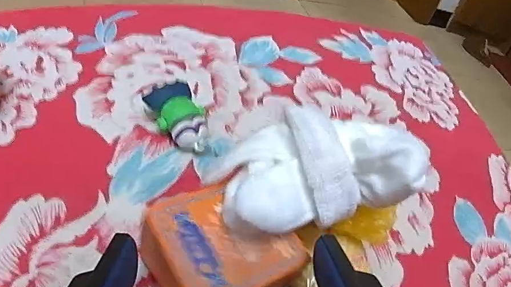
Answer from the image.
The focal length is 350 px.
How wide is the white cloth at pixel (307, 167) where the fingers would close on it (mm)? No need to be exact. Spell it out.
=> forty-six millimetres
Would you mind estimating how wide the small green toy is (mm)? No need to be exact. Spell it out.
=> twenty-six millimetres
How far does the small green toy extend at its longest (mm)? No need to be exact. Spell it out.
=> forty-eight millimetres
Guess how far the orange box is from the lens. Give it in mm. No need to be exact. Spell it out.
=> one hundred nine millimetres
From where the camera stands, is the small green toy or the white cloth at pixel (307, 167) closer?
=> the white cloth
